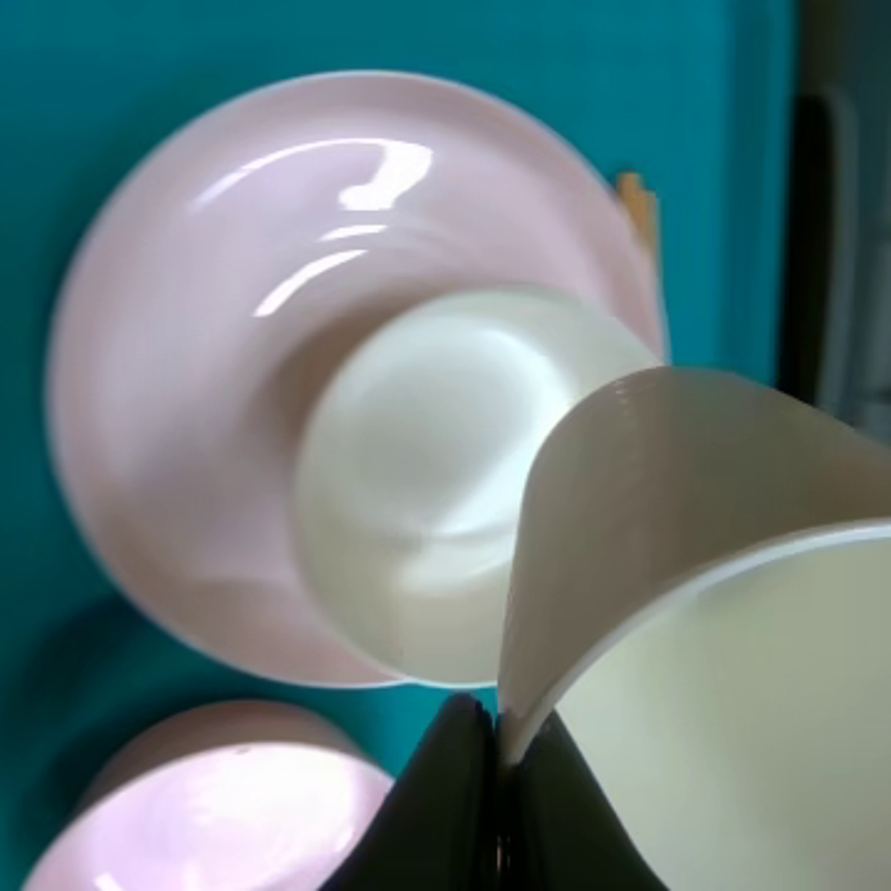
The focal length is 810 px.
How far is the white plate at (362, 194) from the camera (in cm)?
23.5
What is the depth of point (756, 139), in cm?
27.8
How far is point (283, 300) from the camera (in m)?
0.240
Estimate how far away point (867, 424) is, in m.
0.273
